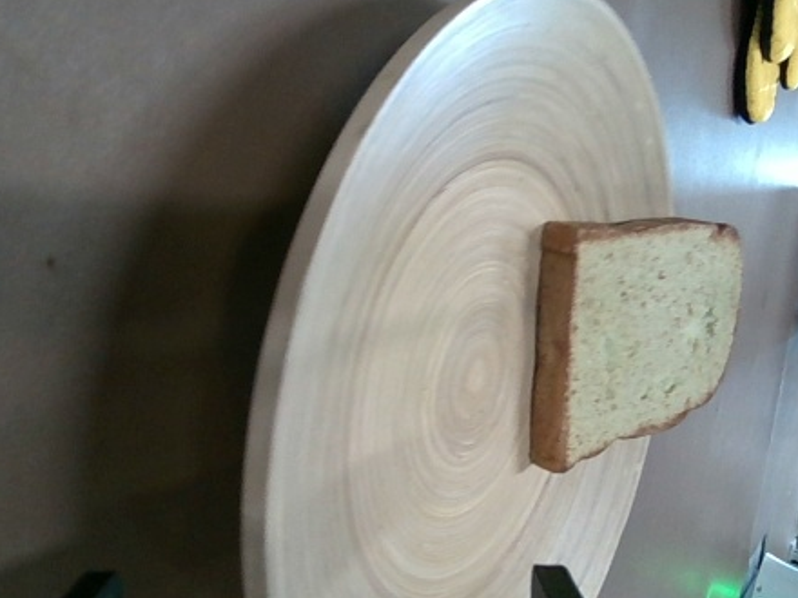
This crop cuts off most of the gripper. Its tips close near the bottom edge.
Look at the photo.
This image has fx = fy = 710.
**how far away is the bread @ [635, 296] from the camera in this shot
Use a full sentence.**
From the viewpoint of this photo, the bread @ [635, 296] is 330 mm away.

**Horizontal alignment with the brown crust @ [559, 236] requires moving which way, left or right? Use a full sentence.**
From the hand's current position, the brown crust @ [559, 236] is to the right.

**What lateral and vertical jog brings the TCP onto the line toward the bread @ [635, 296]? Use a full sentence.**
You point straight at the bread @ [635, 296] after moving 133 mm right and 58 mm up.

**State the up/down offset of the brown crust @ [559, 236] from the gripper's pointing line in the end effector's frame. Use a full sentence.**
Seen from the wrist camera, the brown crust @ [559, 236] sits off the gripper axis vertically, at 85 mm up.

